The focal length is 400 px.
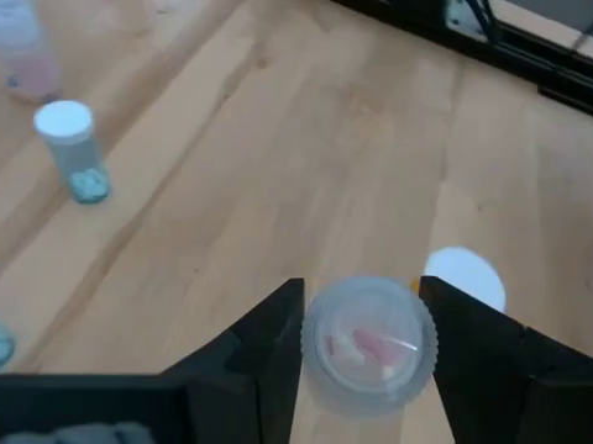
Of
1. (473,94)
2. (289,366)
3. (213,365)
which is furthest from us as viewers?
(473,94)

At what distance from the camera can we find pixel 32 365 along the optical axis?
20.3cm

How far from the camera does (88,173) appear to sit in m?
0.240

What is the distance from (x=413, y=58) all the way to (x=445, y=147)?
0.422 ft

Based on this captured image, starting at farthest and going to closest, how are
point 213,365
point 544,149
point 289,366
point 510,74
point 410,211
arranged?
point 510,74
point 544,149
point 410,211
point 289,366
point 213,365

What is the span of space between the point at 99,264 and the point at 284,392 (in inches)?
7.65

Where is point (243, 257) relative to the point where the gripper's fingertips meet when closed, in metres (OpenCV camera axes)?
(-0.050, 0.003, 0.148)

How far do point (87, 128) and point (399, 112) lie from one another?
0.261 m

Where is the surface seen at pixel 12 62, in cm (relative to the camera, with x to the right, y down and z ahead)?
(-18.1, -10.3, 26.6)

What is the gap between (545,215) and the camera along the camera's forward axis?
1.079 feet

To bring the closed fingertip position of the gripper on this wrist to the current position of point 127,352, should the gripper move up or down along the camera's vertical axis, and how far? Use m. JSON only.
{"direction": "down", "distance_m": 0.049}

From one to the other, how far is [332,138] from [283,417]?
27.7cm

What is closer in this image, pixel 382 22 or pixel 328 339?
pixel 328 339

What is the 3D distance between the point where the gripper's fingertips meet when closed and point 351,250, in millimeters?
167

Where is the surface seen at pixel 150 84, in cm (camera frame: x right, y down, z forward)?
(-11.6, -11.0, 32.5)

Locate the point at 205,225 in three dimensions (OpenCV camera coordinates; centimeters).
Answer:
(-5.9, 0.2, 26.4)

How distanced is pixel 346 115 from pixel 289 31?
0.403 feet

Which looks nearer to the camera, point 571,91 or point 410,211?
point 410,211

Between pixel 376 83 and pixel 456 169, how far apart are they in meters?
0.117

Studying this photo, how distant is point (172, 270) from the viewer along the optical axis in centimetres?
24.3

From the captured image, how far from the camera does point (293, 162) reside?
12.13 inches

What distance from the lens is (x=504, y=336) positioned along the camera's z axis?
67mm

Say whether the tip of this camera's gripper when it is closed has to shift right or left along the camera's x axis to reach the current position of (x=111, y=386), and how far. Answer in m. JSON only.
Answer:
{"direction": "left", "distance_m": 0.034}

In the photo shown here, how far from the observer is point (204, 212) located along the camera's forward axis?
0.269 m

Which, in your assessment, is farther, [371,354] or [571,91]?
[571,91]

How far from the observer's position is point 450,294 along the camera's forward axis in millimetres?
89

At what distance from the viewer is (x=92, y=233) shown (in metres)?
0.247
